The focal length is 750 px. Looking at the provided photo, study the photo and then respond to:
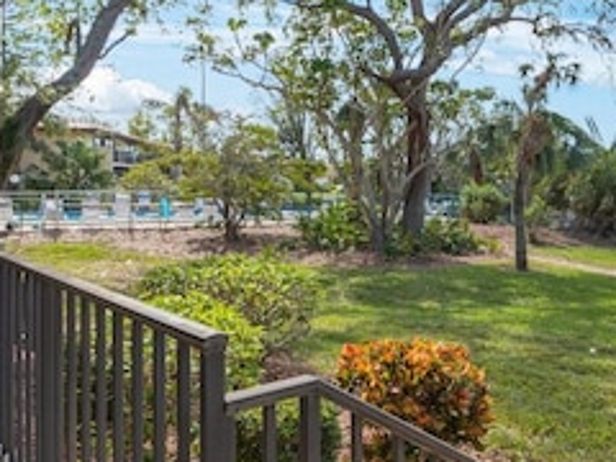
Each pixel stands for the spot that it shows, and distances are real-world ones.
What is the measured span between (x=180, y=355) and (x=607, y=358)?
17.2 feet

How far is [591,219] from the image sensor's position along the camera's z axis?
2042cm

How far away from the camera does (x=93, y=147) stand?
33668 mm

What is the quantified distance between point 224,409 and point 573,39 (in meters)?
12.3

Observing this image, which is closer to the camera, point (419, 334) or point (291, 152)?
point (419, 334)

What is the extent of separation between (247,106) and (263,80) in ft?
4.32

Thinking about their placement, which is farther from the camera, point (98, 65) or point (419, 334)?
point (98, 65)

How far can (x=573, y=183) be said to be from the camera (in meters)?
19.5

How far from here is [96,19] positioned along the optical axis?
385 inches

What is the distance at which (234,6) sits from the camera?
1235 centimetres

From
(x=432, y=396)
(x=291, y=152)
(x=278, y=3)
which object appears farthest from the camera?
(x=291, y=152)

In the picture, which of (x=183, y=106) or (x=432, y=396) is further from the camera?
(x=183, y=106)

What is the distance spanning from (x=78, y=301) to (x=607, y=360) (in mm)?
4866

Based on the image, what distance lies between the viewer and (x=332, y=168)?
14.0m

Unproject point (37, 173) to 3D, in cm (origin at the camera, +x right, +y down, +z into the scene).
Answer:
(-925, -215, 2916)

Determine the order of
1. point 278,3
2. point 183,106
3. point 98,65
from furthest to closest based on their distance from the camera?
point 183,106 > point 278,3 > point 98,65

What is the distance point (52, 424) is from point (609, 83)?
12284 millimetres

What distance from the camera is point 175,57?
12.8 meters

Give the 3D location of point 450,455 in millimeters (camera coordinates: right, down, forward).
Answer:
(393, 605, 2014)

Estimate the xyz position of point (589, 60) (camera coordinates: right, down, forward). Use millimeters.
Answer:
(4930, -3007, 12297)

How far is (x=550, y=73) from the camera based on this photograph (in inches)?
481

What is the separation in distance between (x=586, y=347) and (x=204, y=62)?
8.53 meters

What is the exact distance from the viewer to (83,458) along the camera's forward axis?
2.42 metres
